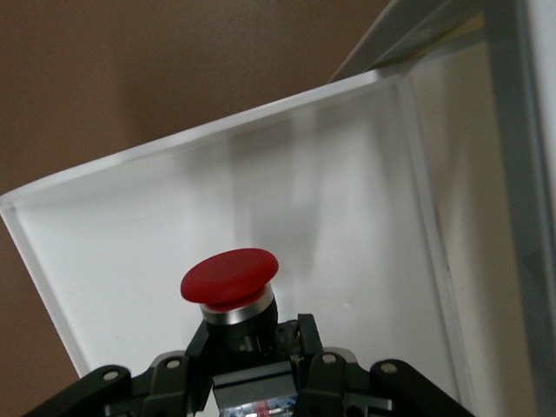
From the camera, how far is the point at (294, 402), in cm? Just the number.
12.8
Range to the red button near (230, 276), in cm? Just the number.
13.1
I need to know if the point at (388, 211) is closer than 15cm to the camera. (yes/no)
no
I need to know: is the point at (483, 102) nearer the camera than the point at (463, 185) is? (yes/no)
yes
